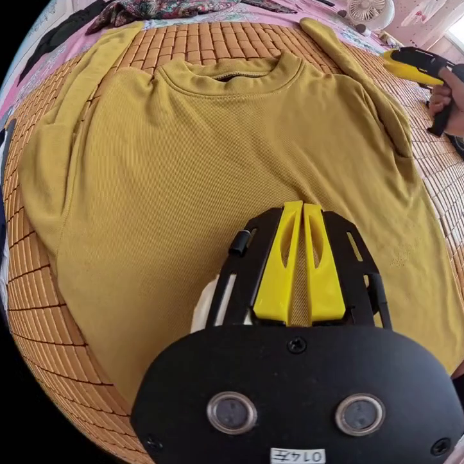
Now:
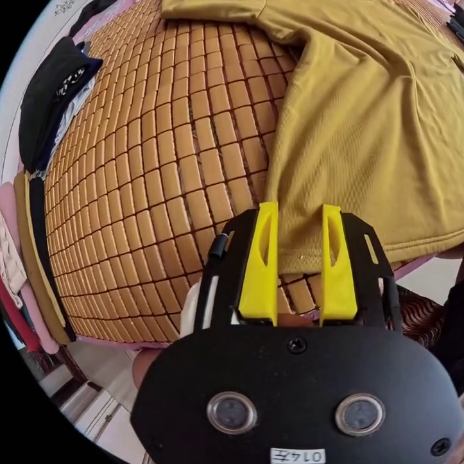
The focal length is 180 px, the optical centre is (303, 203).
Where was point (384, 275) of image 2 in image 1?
on the gripper
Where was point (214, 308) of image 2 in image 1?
on the gripper
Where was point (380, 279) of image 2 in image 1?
on the gripper
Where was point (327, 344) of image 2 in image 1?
on the gripper
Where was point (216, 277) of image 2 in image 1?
on the gripper
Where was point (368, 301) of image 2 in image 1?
on the gripper
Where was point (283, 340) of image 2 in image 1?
on the gripper
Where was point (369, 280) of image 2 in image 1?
on the gripper
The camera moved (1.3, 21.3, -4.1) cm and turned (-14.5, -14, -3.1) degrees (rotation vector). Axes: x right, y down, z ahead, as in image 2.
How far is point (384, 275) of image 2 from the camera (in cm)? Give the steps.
Same point in image 1: it moves with the camera, so can't triangulate
Depth ≈ 7.4 cm
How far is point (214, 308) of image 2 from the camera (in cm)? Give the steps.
Same point in image 1: it moves with the camera, so can't triangulate
Depth ≈ 5.9 cm
